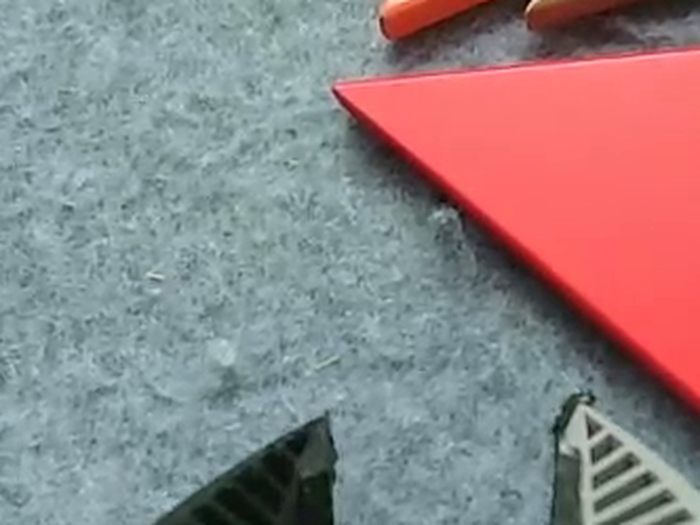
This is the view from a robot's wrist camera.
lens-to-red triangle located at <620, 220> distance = 145mm
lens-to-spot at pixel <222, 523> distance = 109mm
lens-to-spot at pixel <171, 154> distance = 177mm
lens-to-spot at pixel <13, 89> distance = 190mm
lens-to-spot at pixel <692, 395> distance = 137mm
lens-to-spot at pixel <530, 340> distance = 153mm
